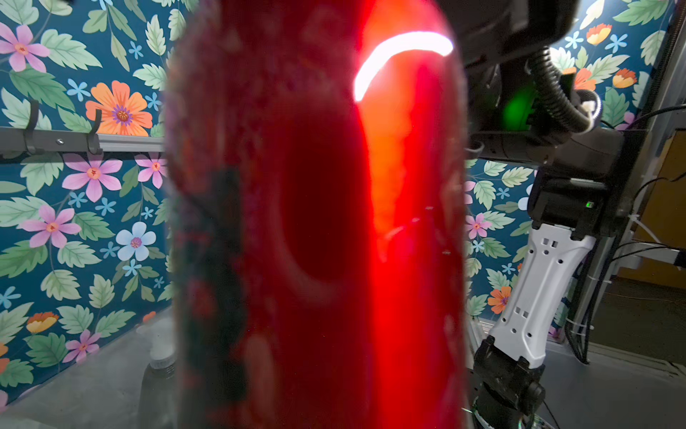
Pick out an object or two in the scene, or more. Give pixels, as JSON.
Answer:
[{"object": "red bottle", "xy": [315, 223]}]

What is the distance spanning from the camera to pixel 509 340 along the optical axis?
0.371 meters

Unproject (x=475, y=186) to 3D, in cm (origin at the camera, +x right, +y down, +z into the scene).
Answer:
(38.0, -7.3, 63.4)

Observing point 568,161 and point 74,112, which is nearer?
point 568,161

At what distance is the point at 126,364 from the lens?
1.563 feet

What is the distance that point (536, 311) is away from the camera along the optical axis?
0.349 meters

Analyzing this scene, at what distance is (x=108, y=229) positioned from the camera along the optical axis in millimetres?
514

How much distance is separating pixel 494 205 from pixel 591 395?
1.400 feet

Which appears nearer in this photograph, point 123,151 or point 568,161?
point 568,161

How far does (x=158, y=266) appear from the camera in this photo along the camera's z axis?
63.4 centimetres

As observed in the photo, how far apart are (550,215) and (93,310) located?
86.0cm

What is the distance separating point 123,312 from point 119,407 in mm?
236

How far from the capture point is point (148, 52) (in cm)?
51.0

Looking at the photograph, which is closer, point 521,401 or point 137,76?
point 521,401

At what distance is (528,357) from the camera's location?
352mm

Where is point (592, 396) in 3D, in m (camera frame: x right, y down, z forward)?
(0.563, 0.363, 0.515)

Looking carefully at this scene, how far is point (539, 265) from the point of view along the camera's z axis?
1.137 ft

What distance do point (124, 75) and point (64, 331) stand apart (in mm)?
493
